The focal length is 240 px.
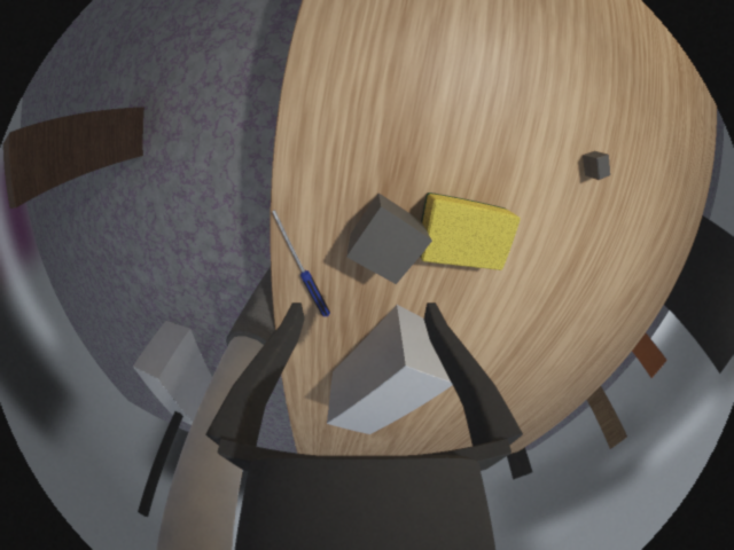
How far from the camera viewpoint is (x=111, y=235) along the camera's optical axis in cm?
97.9

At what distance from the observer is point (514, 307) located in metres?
0.312

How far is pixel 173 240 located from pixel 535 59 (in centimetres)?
153.1

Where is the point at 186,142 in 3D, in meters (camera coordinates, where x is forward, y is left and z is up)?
(0.770, 0.828, 0.607)

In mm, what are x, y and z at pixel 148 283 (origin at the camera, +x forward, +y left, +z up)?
(1182, 1503, -59)

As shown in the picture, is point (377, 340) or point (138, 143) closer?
point (377, 340)

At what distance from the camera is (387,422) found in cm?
29.3

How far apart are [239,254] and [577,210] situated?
1252mm

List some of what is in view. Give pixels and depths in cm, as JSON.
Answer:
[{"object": "sponge", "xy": [467, 232], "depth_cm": 21.8}, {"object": "screwdriver", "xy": [306, 276], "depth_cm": 27.1}, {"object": "cube", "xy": [596, 165], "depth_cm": 17.1}, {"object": "block", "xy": [388, 240], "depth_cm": 20.2}, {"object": "box", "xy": [387, 375], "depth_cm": 24.1}]

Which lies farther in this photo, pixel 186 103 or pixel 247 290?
pixel 247 290

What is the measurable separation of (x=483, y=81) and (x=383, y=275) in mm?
223

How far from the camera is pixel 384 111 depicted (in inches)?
7.46

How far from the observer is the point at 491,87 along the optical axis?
16.7 cm

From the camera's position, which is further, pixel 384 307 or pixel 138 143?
pixel 138 143

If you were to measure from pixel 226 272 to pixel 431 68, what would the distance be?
1275 millimetres

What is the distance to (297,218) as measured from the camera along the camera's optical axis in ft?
0.807

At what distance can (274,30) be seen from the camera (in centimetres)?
54.8

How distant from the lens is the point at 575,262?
271 mm
